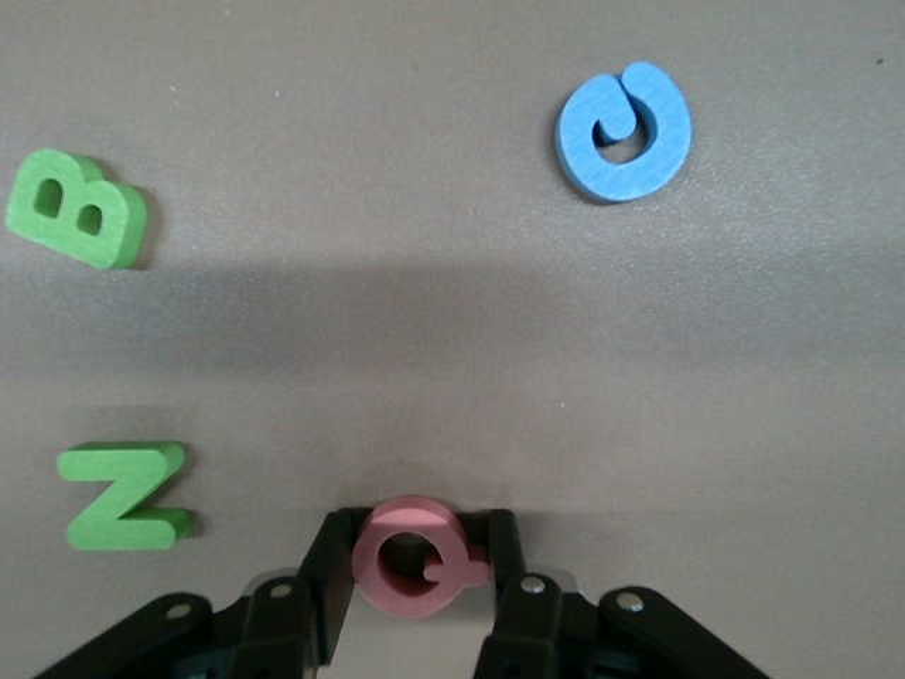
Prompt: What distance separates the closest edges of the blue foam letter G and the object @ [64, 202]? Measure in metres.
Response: about 0.108 meters

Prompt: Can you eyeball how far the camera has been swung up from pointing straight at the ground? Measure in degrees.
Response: about 7 degrees

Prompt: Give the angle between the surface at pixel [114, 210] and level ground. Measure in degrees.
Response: about 1 degree

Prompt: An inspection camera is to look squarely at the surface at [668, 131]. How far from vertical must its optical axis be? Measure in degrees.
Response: about 4 degrees

